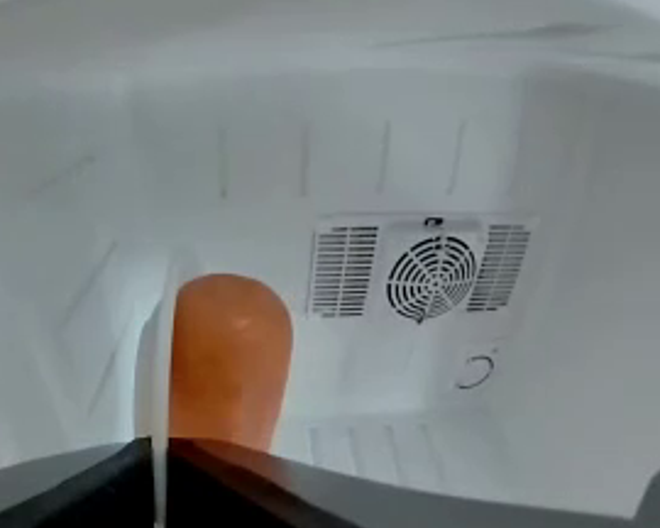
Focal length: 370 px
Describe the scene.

The view looks into a pale, molded compartment with ridges on its walls and floor. A panel on the back wall has a round fan grille with a slatted vent on each side. A smooth orange object with a rounded end stands at the left, above dark parts at the bottom edge.

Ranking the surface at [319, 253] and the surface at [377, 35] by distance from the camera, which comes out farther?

It would be the surface at [319, 253].

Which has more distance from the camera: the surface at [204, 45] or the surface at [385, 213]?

Looks like the surface at [385, 213].

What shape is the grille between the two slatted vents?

Round, like a circle

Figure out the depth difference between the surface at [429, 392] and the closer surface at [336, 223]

About 12.7 cm further away.

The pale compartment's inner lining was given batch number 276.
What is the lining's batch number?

The lining's batch number is 276.

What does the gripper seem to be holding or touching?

It seems to be holding or touching a smooth orange object with a rounded end.

